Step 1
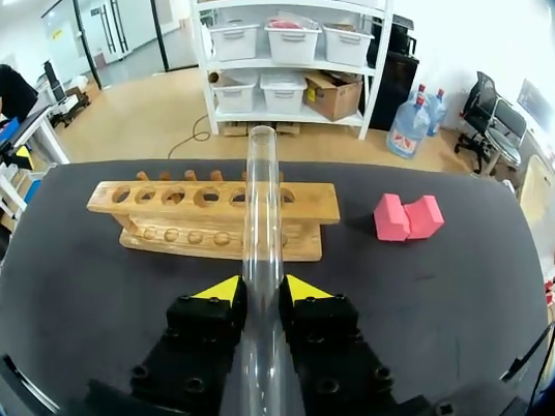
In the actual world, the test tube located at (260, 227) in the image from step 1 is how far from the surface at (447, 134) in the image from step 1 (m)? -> Looks like 2.612 m.
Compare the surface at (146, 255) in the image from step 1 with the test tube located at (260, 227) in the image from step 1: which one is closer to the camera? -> It looks like the test tube located at (260, 227) in the image from step 1 is nearer.
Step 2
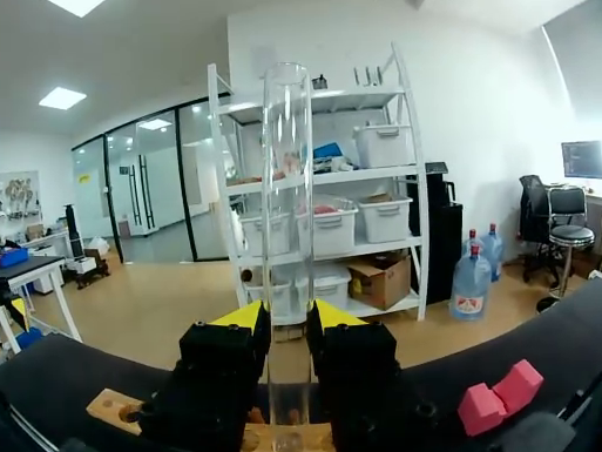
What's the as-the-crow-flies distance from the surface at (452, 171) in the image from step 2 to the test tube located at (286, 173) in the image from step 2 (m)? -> It comes to 2.049 m.
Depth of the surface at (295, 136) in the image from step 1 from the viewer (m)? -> Estimated at 1.563 m.
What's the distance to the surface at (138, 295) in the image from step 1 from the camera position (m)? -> 0.194 m, roughly.
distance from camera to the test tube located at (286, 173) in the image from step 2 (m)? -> Looks like 0.102 m.
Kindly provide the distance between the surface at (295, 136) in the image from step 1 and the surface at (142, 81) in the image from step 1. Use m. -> roughly 2.798 m
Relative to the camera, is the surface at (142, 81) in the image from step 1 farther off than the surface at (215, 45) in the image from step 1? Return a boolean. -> True
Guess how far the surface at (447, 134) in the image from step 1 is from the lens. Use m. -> 1.750 m.
